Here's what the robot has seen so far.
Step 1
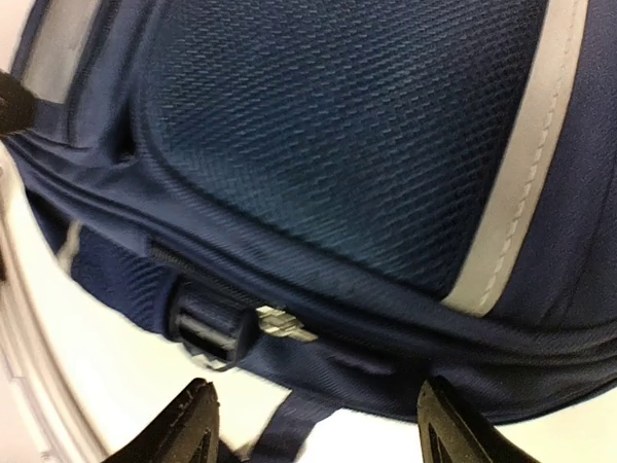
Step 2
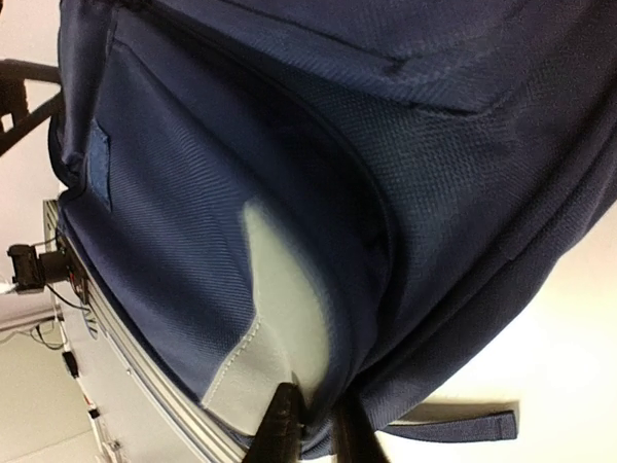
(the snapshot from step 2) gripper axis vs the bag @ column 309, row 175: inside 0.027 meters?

Nope.

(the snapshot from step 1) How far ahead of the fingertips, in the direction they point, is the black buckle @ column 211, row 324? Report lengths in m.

0.034 meters in the pointing direction.

